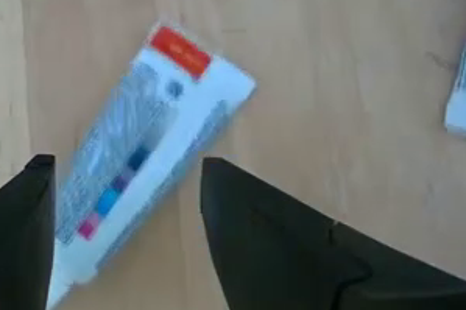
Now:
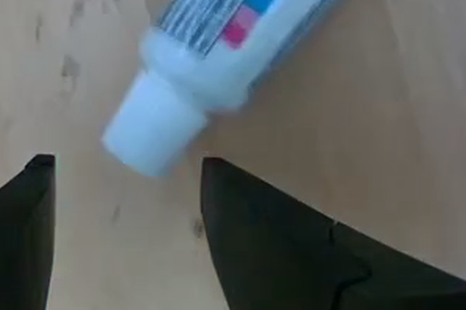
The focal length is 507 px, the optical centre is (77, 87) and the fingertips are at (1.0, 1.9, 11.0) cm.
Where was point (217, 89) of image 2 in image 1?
[74, 268]
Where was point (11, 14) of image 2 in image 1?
out of view
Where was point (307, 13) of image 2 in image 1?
[131, 220]
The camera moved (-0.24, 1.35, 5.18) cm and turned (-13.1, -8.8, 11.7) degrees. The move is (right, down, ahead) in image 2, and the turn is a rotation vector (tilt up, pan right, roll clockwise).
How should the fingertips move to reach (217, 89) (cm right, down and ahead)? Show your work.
In image 1: (74, 268)
Lens distortion: small
Corrected for the turn = (74, 268) rotated by (13.1, 8.8, -11.7) degrees = (174, 137)
Disparity in y = 137 - 89 = 48 px
Pixels from centre = 137 - 87 = 50 px
Depth = (focal length * move down - pixels from centre * move ahead) / disparity = (507 * 1.35 - 50 * 5.18) / 48 = (684.45 - 259) / 48 = 425.45 / 48 = 8.9 cm
Right of the camera = (x - centre x) * depth / focal length = (217 - 77) * 8.9 / 507 = 2.5 cm
Down from the camera = (y - centre y) * depth / focal length = (89 - 87) * 8.9 / 507 = 0.0 cm
From the fingertips = (right, down, depth) - fingertips = (2.5, 0.0, 8.9) - (1.0, 1.9, 11.0) = (1.5, -1.9, -2.1) cm
Between the fingers? no
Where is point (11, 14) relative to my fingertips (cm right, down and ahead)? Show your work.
In image 1: out of view, so can't triangulate
Estimated depth ~ 13.3 cm
Right of the camera = (x - centre x) * depth / focal length = (11 - 77) * 13.3 / 507 = -1.7 cm
Down from the camera = (y - centre y) * depth / focal length = (14 - 87) * 13.3 / 507 = -1.9 cm
From the fingertips = (right, down, depth) - fingertips = (-1.7, -1.9, 13.3) - (1.0, 1.9, 11.0) = (-2.7, -3.8, 2.3) cm
Between the fingers? no
